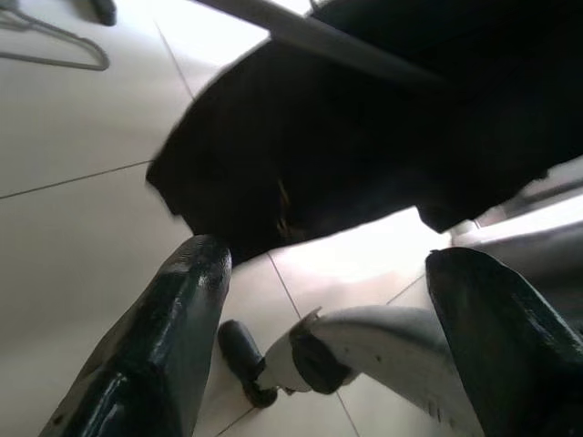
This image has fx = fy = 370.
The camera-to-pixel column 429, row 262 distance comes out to 0.105m.
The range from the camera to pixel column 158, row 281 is 0.073m.
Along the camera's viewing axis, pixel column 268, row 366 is 0.604m out.
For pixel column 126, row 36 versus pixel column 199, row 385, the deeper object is pixel column 126, row 36.
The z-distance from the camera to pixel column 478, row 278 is 0.081m.
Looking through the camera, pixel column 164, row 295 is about 0.068m away.
